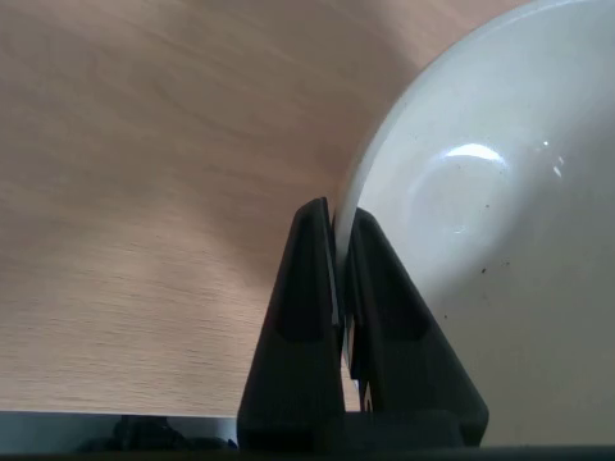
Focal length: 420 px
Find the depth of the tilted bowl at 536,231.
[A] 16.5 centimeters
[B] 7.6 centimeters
[A]
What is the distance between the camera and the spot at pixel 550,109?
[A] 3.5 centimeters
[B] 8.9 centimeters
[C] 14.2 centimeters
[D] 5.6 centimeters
[C]
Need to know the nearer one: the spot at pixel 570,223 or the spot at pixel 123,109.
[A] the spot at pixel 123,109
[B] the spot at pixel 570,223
[A]
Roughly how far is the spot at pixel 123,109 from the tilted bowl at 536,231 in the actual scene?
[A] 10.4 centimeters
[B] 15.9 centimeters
[B]
